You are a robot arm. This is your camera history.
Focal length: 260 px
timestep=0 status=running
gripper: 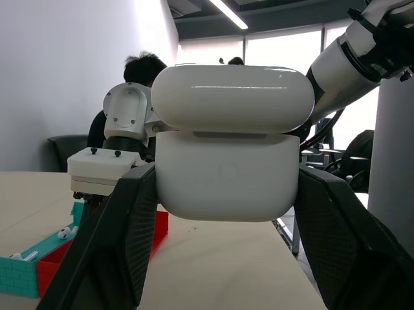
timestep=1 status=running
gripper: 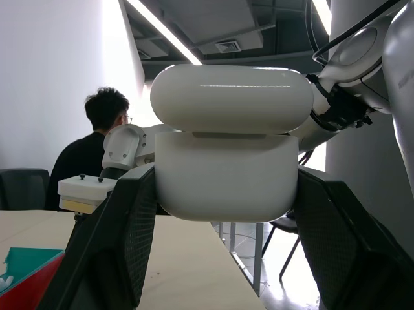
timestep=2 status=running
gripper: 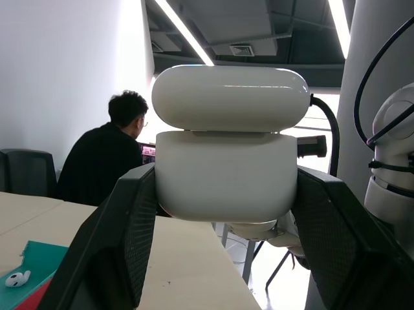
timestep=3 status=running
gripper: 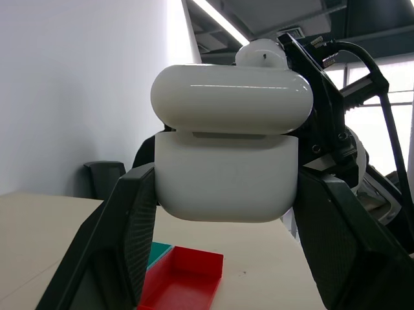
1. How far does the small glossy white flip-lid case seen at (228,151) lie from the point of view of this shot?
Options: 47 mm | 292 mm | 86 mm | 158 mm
86 mm
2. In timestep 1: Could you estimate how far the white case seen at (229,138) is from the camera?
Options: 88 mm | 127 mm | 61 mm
88 mm
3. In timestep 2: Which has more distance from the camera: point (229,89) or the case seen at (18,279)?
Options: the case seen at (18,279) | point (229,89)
the case seen at (18,279)
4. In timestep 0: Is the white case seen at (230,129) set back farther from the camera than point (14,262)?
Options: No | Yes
No
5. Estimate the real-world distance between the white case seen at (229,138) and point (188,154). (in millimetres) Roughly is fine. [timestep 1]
15 mm
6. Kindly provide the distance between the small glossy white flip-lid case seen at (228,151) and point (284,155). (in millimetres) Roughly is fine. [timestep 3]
19 mm
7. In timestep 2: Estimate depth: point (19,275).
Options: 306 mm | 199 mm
306 mm
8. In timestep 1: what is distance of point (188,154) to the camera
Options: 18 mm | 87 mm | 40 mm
87 mm
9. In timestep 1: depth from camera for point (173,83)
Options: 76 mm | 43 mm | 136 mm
76 mm
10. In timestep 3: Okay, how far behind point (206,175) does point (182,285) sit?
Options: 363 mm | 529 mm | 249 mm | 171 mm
249 mm
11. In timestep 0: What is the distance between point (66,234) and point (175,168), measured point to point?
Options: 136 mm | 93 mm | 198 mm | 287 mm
287 mm
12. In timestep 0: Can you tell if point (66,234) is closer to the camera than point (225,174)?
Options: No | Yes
No
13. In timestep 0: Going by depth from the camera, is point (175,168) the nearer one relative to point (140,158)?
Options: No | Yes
Yes
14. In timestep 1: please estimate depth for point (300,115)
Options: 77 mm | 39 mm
77 mm
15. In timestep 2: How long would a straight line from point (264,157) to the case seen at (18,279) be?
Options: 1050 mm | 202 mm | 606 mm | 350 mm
350 mm
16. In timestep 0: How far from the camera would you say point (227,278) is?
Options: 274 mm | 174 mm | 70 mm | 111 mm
274 mm
